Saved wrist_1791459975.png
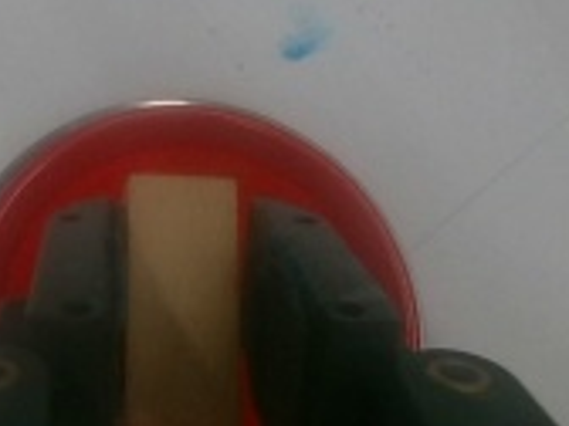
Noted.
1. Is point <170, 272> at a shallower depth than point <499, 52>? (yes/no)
Yes
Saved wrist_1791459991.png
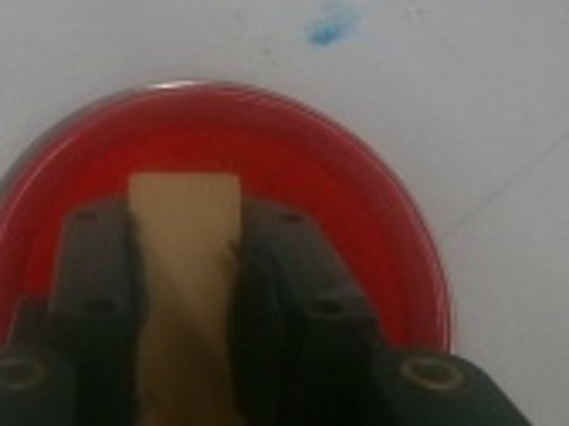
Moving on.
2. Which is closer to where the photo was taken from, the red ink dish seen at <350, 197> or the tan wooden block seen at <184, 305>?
The tan wooden block
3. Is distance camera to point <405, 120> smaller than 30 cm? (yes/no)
Yes
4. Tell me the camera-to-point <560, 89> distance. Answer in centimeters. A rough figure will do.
17 cm
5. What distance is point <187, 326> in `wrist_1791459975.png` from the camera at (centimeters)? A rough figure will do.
10 cm
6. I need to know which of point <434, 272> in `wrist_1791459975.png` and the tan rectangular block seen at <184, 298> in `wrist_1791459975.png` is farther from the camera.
Point <434, 272> in `wrist_1791459975.png`
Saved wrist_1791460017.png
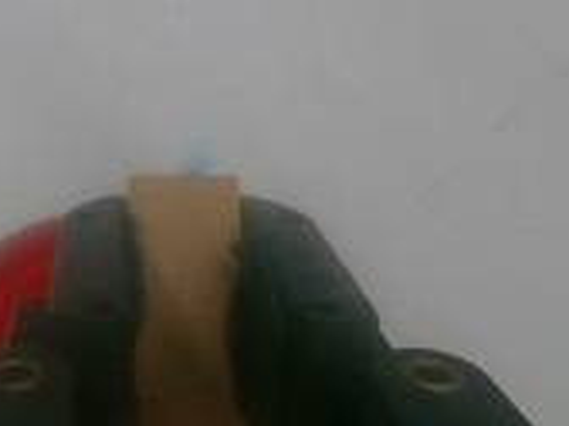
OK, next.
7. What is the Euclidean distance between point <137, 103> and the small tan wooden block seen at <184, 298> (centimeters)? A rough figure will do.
12 cm
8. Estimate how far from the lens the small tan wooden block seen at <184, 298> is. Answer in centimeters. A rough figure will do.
10 cm
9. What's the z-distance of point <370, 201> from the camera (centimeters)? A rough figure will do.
21 cm
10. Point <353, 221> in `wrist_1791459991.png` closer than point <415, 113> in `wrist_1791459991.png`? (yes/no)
Yes
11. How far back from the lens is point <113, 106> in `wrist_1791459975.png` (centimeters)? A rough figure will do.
14 cm
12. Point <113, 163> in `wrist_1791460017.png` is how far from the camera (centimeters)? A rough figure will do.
19 cm
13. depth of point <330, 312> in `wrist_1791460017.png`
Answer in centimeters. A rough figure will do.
8 cm
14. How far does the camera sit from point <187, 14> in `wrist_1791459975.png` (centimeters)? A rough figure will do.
15 cm
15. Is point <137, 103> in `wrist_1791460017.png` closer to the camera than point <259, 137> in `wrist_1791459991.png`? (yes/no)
No
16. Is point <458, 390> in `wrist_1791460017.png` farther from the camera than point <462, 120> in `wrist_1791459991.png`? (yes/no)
No
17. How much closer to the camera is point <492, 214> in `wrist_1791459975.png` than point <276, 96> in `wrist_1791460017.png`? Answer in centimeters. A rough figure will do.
6 cm
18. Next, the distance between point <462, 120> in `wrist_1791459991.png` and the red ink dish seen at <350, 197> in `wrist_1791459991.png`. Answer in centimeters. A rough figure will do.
4 cm
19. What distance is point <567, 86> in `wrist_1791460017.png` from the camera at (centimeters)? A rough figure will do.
25 cm
